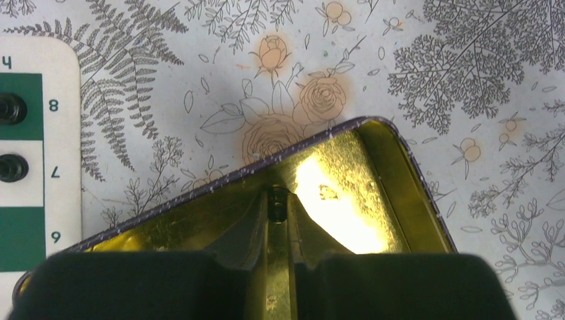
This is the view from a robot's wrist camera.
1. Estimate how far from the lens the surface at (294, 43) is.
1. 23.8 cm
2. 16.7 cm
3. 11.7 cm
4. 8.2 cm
2
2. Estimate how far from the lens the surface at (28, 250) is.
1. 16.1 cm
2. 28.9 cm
1
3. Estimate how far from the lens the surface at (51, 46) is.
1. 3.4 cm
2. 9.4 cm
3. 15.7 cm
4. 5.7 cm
3
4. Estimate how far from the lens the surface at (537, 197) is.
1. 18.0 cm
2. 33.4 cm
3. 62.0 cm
1
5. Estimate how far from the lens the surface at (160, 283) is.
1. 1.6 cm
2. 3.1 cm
2
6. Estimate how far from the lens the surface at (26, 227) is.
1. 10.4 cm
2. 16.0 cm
2
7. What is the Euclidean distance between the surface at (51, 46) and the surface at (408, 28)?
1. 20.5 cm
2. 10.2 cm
1
